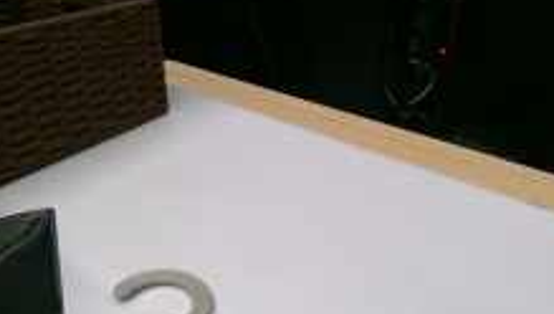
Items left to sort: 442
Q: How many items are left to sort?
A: 442 items
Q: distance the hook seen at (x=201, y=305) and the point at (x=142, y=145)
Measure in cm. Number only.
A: 23.3
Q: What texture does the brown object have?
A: a woven, wicker-like texture
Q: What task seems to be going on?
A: unclear, perhaps handling the curved grey object
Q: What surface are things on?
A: a white tabletop with a wooden edge
